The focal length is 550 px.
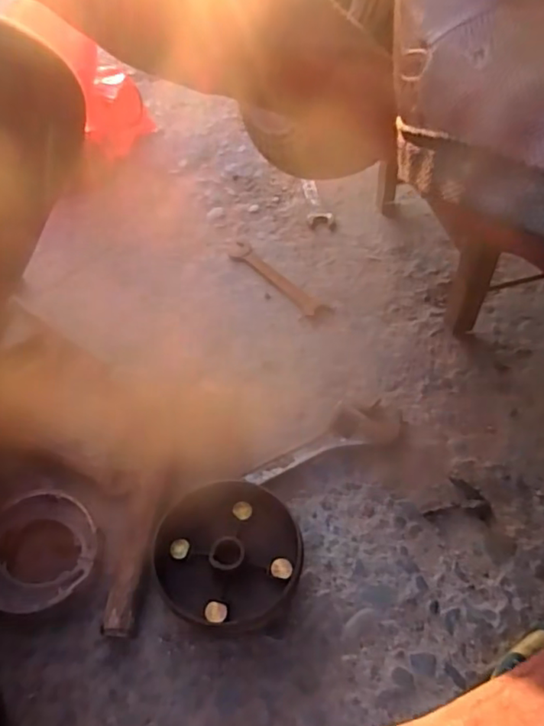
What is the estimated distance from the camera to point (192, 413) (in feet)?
2.087

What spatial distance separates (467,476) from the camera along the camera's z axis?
583mm

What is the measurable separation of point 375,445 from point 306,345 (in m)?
0.173

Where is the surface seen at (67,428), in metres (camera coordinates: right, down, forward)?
(-0.234, 0.075, 0.616)

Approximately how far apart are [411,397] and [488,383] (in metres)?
0.096

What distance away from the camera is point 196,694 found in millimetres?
460

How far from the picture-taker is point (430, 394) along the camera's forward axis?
653 mm

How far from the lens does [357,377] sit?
66.9 cm

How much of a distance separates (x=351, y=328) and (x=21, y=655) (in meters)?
0.521

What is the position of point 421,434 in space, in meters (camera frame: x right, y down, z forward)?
(0.169, 0.082, 0.621)

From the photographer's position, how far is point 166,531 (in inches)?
20.78

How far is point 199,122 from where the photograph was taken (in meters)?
1.053

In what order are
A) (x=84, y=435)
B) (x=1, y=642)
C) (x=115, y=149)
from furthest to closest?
(x=115, y=149) > (x=84, y=435) > (x=1, y=642)

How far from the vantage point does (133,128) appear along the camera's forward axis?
3.245 ft

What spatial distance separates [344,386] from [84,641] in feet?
1.280

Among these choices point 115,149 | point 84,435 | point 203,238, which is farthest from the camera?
point 115,149

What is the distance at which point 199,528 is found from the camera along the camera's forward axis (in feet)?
1.731

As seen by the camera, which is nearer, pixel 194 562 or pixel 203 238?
pixel 194 562

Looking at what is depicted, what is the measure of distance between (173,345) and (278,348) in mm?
137

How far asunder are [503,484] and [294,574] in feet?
0.807

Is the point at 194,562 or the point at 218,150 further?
the point at 218,150

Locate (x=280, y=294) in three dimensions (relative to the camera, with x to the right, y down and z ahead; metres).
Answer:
(0.011, -0.092, 0.756)

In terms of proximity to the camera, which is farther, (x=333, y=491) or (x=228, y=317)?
(x=228, y=317)
